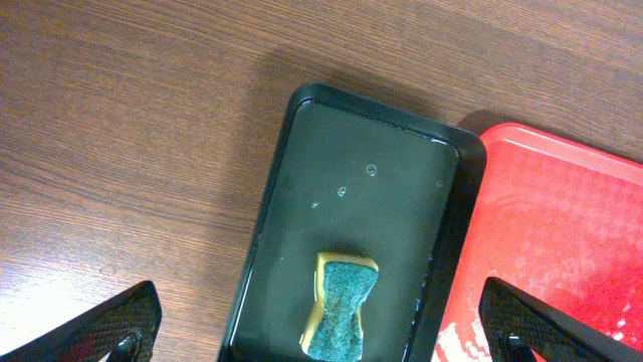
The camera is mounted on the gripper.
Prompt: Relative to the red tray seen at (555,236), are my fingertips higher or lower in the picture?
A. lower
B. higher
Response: A

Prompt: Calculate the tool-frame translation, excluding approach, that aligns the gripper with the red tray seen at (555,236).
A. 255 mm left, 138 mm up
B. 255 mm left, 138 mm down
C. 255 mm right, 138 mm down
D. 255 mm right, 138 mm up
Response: C

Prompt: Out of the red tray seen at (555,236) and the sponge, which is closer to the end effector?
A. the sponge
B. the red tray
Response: A

